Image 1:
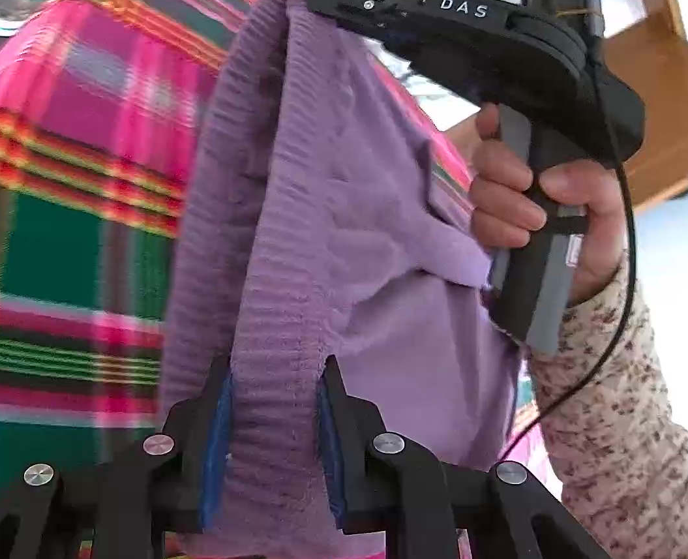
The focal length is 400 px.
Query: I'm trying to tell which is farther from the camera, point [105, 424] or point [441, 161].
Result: point [441, 161]
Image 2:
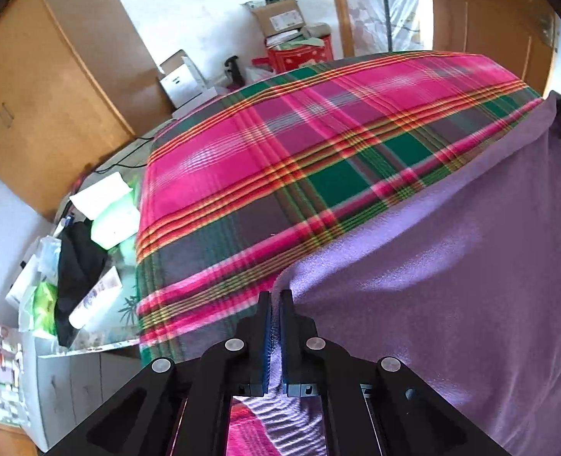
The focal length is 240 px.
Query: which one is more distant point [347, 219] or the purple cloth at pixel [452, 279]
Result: point [347, 219]
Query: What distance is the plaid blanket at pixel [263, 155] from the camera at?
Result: 8.6 inches
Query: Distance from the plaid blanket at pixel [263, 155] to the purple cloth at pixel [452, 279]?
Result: 7.4 inches
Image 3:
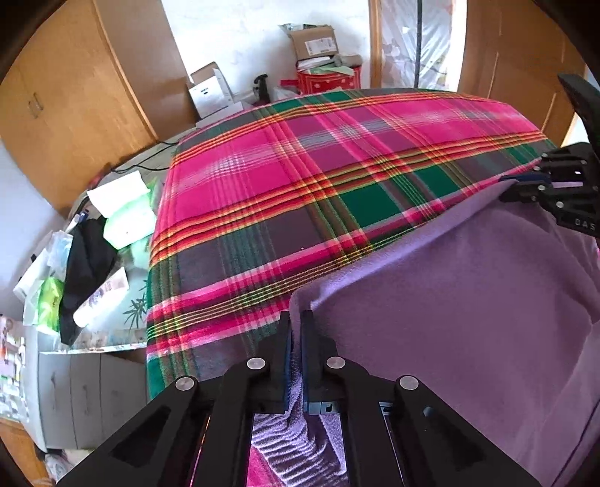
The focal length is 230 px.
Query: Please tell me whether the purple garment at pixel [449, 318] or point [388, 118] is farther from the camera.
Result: point [388, 118]
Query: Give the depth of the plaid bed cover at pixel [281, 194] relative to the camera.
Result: 7.5 inches
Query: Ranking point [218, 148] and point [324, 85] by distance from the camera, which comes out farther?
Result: point [324, 85]
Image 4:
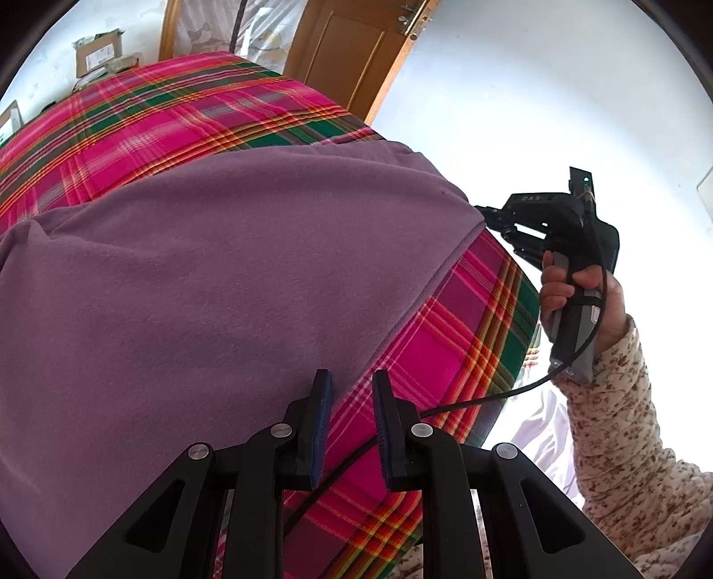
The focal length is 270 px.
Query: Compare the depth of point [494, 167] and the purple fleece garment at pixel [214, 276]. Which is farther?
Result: point [494, 167]
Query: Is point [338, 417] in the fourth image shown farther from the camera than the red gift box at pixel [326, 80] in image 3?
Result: no
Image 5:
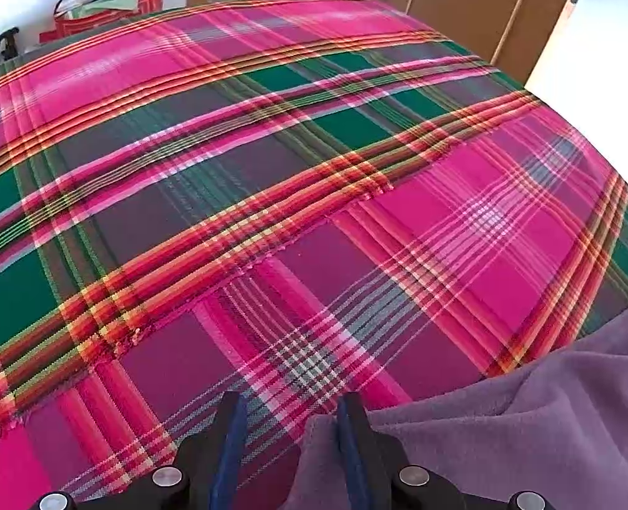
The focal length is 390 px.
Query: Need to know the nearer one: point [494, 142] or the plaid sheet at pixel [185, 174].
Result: the plaid sheet at pixel [185, 174]
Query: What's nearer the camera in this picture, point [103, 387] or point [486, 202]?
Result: point [103, 387]
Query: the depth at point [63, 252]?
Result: 5.8 inches
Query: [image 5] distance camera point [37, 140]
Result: 7.5 inches
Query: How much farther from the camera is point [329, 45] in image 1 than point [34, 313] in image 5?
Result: 2.7 inches
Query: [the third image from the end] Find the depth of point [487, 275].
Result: 5.0 inches
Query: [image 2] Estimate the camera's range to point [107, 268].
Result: 14.7 inches
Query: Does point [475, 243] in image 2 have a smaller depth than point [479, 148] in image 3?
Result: yes
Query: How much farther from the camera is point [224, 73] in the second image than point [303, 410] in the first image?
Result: 34.5 inches
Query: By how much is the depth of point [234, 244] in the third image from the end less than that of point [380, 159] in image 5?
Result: 1.9 inches
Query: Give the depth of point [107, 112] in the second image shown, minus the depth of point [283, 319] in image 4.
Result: 16.9 inches
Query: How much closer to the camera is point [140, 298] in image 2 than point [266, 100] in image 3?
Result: 32.7 inches
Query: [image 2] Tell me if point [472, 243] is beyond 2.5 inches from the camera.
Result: yes
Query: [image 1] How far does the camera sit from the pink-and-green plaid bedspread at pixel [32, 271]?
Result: 4.0 inches
